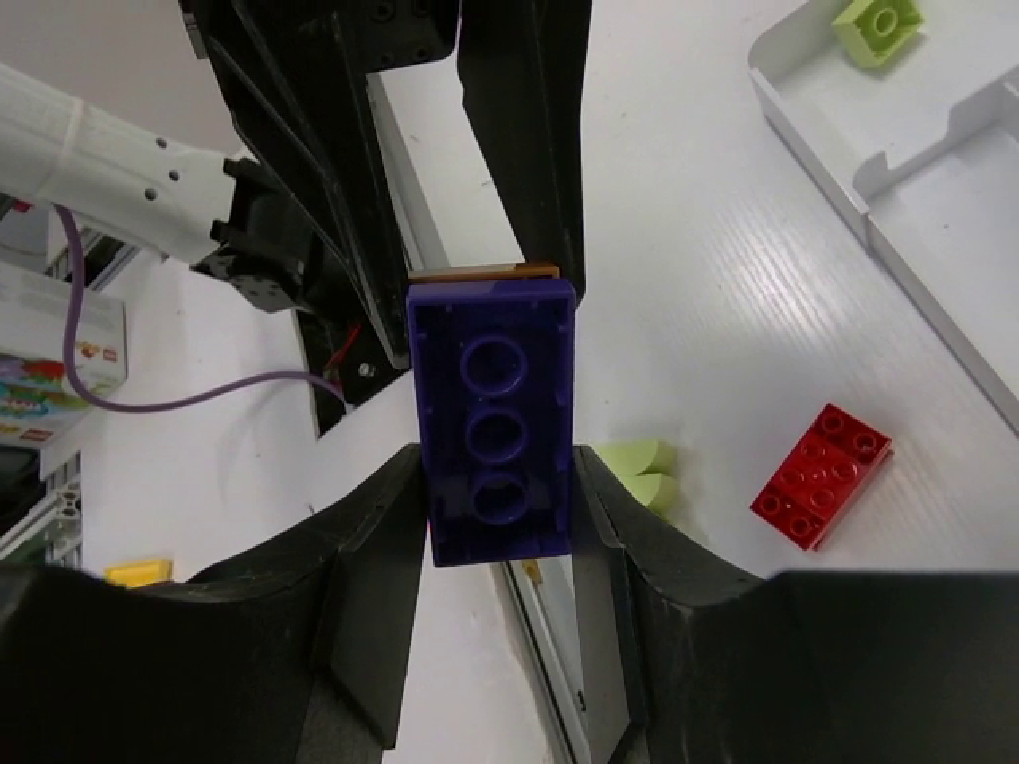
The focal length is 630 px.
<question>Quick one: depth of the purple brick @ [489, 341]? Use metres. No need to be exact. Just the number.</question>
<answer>0.12</answer>
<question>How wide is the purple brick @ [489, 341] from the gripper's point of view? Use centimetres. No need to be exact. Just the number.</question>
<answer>3</answer>
